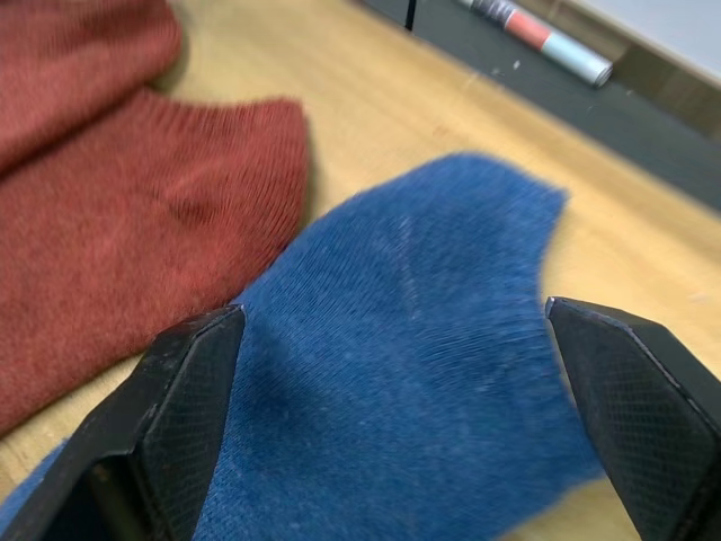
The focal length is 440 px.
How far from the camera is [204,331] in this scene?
0.079 meters

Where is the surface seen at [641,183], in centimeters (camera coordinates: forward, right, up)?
(14.0, 9.0, 2.7)

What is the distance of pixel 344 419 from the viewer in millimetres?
101

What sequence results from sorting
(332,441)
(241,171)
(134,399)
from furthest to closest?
1. (241,171)
2. (332,441)
3. (134,399)

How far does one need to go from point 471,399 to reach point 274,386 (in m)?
0.046

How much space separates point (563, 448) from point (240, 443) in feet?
0.242

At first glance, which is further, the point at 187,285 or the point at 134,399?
the point at 187,285

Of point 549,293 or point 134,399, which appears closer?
point 134,399

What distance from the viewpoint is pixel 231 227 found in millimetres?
135

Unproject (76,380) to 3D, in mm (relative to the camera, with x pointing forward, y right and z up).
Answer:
(120, -78, -31)

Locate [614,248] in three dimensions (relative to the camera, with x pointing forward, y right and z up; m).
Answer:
(0.130, 0.076, 0.006)

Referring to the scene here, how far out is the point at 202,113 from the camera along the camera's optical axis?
15.9 centimetres

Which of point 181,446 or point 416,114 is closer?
point 181,446

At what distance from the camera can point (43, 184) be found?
0.479ft

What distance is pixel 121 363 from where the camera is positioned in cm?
12.5

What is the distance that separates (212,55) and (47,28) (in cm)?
6.3

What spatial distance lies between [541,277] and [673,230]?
48 mm

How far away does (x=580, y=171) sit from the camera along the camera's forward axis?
0.141 m

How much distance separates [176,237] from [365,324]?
0.220 feet

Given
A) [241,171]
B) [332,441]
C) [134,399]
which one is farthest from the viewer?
[241,171]

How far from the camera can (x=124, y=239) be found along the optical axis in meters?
0.136

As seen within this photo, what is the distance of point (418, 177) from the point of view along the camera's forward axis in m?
0.134
